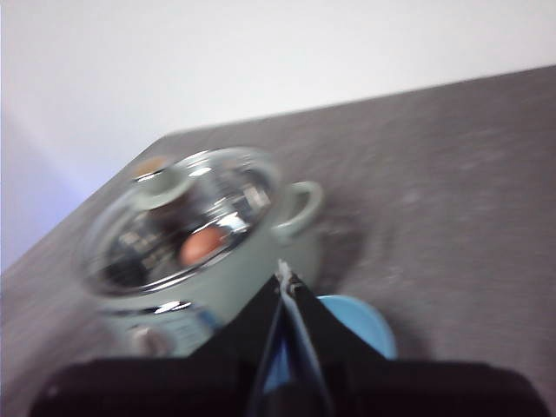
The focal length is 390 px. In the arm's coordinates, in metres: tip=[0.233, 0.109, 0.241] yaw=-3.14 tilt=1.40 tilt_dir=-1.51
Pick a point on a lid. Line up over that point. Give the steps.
Lid: pixel (166, 229)
Going straight down, the gripper lands: below the image
Error right in the image ~ -0.209 m
Error up in the image ~ 0.321 m
Image right, in the arm's axes = (cos(yaw), sin(yaw)) = (cos(-3.14), sin(-3.14)) = (-1.000, -0.002)
Image up, in the arm's axes = (-sin(yaw), cos(yaw)) = (0.002, -1.000)
Move = error right * image right + error up * image up = -0.209 * (-1.000, -0.002) + 0.321 * (0.002, -1.000) = (0.210, -0.321) m
Goal = tip + move = (0.233, 0.109) + (0.210, -0.321) = (0.443, -0.212) m
Distance to move = sqrt(0.210**2 + (-0.321)**2) = 0.384 m
Lined up already (within 0.02 m)? 0.384 >= 0.02, so no
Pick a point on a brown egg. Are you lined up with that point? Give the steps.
Brown egg: pixel (201, 246)
Going straight down, the gripper lands: below the image
Error right in the image ~ -0.147 m
Error up in the image ~ 0.258 m
Image right, in the arm's axes = (cos(yaw), sin(yaw)) = (cos(-3.14), sin(-3.14)) = (-1.000, -0.002)
Image up, in the arm's axes = (-sin(yaw), cos(yaw)) = (0.002, -1.000)
Move = error right * image right + error up * image up = -0.147 * (-1.000, -0.002) + 0.258 * (0.002, -1.000) = (0.148, -0.258) m
Goal = tip + move = (0.233, 0.109) + (0.148, -0.258) = (0.381, -0.149) m
Distance to move = sqrt(0.148**2 + (-0.258)**2) = 0.297 m
Lined up (within 0.02 m)? 0.297 >= 0.02, so no
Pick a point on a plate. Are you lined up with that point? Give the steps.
Plate: pixel (369, 326)
Going straight down, the gripper lands: below the image
Error right in the image ~ 0.016 m
Error up in the image ~ 0.133 m
Image right, in the arm's axes = (cos(yaw), sin(yaw)) = (cos(-3.14), sin(-3.14)) = (-1.000, -0.002)
Image up, in the arm's axes = (-sin(yaw), cos(yaw)) = (0.002, -1.000)
Move = error right * image right + error up * image up = 0.016 * (-1.000, -0.002) + 0.133 * (0.002, -1.000) = (-0.016, -0.133) m
Goal = tip + move = (0.233, 0.109) + (-0.016, -0.133) = (0.217, -0.024) m
Distance to move = sqrt((-0.016)**2 + (-0.133)**2) = 0.134 m
Lined up (within 0.02 m)? 0.134 >= 0.02, so no
